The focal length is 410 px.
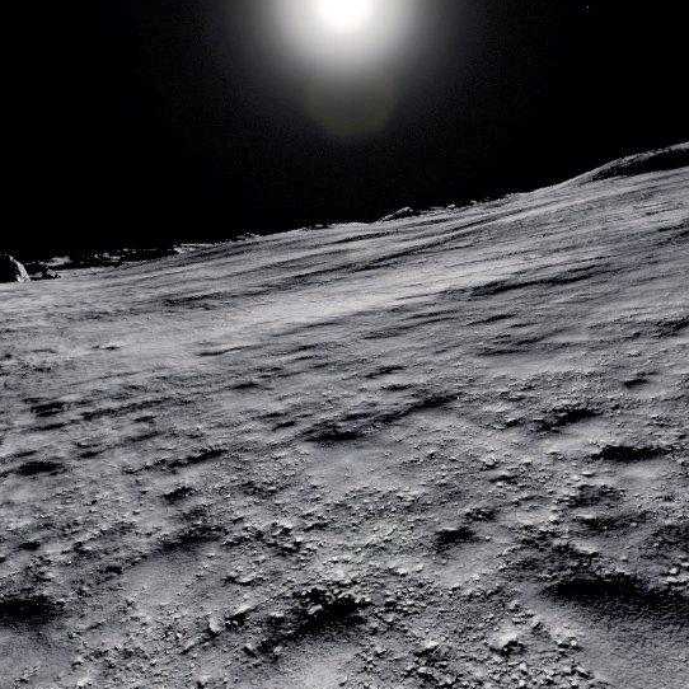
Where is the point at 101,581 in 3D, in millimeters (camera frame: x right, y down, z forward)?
(-2666, 2593, 4806)

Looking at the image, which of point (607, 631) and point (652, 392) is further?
point (652, 392)

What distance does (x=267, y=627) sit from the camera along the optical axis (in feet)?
12.2

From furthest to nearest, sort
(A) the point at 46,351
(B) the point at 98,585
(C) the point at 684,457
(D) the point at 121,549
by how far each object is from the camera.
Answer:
(A) the point at 46,351, (D) the point at 121,549, (B) the point at 98,585, (C) the point at 684,457

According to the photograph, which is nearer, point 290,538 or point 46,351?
point 290,538

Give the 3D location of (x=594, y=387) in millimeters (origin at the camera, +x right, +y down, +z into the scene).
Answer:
(3942, 655, 6253)

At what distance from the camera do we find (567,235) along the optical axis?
68.5ft

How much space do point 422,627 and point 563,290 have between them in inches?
455

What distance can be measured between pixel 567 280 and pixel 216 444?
1201cm

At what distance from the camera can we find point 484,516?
14.0 feet

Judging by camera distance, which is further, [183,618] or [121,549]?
[121,549]

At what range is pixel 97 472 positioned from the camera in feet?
24.6

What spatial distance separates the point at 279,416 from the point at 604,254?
14361mm

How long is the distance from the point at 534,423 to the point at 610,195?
3901cm

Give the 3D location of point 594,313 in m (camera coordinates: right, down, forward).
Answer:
(6.09, -0.78, 9.55)

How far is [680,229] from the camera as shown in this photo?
50.8 ft

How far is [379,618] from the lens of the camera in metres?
3.53

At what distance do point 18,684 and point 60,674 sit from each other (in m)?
0.36

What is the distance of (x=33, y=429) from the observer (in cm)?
1061

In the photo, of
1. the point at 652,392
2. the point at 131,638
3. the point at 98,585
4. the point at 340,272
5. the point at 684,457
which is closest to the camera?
the point at 131,638

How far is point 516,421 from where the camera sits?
585cm

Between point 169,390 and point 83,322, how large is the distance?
20753 mm

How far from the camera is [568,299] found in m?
11.2
